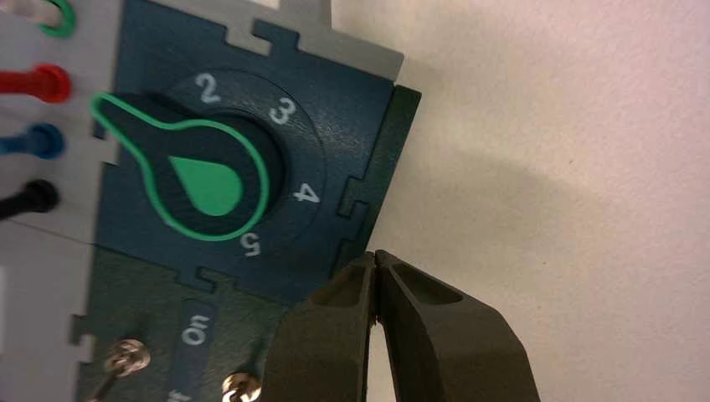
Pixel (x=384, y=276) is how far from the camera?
0.115 m.

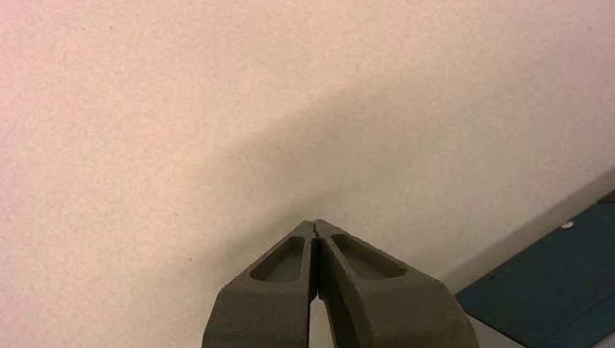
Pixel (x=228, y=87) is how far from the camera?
0.232 m.

